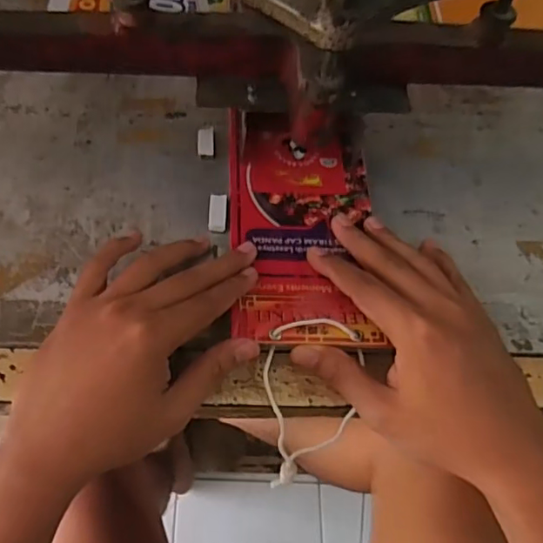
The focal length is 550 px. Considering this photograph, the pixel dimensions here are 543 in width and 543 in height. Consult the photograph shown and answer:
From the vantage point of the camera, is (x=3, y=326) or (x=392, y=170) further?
(x=392, y=170)

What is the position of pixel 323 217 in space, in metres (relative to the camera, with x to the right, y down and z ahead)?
(0.037, -0.040, 0.406)

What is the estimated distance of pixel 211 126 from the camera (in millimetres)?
435

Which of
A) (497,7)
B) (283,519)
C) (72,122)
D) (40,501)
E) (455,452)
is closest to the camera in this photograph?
(40,501)

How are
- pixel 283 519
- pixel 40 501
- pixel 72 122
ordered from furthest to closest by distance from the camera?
1. pixel 283 519
2. pixel 72 122
3. pixel 40 501

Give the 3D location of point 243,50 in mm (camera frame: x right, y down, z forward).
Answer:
(-20, -154, 388)

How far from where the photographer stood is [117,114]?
17.30 inches

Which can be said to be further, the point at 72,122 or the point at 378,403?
the point at 72,122

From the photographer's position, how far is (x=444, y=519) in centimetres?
49.0

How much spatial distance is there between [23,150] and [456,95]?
362 mm

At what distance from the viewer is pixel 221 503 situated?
113.3 centimetres

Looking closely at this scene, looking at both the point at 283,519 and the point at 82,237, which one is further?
the point at 283,519

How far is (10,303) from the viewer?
34.4 centimetres

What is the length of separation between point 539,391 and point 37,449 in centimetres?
30.6

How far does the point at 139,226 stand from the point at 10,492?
191 mm

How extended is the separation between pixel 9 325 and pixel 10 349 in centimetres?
1.6

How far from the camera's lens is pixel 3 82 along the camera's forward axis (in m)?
0.446

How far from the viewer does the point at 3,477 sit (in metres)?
0.271

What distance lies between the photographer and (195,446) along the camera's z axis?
116.4 cm

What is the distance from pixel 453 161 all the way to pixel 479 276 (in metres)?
0.104

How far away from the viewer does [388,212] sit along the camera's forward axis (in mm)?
418

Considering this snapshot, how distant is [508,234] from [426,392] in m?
0.169

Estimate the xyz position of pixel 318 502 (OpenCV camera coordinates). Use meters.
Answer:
(0.099, 0.487, 1.159)
